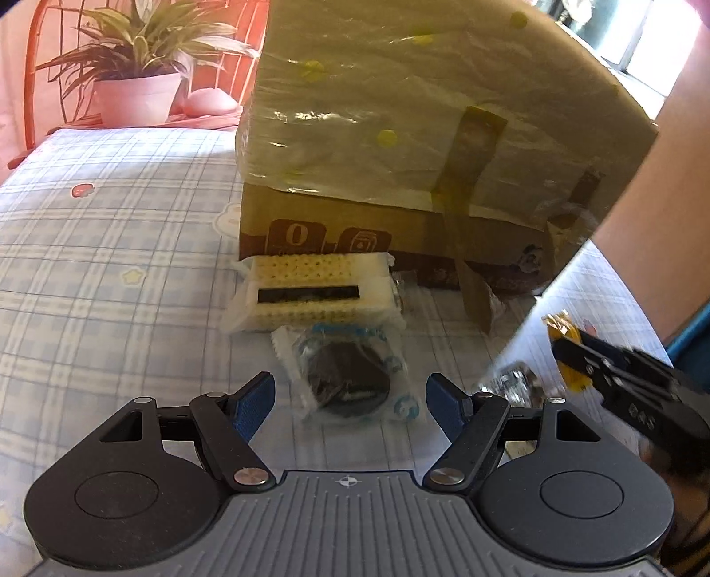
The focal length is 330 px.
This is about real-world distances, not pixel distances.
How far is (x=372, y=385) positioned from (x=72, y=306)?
0.203 metres

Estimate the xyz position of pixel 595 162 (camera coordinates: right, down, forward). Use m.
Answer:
(0.174, -0.098, 0.172)

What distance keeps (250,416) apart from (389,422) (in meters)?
0.103

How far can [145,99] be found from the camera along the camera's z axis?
35.6 cm

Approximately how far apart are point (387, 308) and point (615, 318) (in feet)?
1.242

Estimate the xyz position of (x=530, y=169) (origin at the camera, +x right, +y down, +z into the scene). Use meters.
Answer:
(0.114, -0.083, 0.175)

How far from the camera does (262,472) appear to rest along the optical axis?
2.43 inches

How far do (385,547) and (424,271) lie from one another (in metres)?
0.218

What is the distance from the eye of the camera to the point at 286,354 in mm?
176

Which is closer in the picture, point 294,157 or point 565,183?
point 294,157

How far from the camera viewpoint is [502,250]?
234mm

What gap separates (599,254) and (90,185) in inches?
29.15

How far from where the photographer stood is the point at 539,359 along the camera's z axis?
253 mm

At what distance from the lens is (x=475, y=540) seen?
43 millimetres

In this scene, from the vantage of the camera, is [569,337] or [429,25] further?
[569,337]

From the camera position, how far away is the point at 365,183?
173 millimetres

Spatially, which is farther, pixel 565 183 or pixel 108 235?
pixel 108 235

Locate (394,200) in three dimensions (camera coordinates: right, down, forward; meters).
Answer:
(0.026, -0.058, 0.183)

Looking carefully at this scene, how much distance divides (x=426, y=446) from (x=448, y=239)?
0.442 feet

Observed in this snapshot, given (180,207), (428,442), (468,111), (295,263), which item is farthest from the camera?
(180,207)

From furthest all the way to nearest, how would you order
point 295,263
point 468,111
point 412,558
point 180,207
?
point 180,207 > point 295,263 > point 468,111 > point 412,558

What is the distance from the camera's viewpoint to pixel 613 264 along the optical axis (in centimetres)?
49.3

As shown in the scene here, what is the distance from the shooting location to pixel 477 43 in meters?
0.113
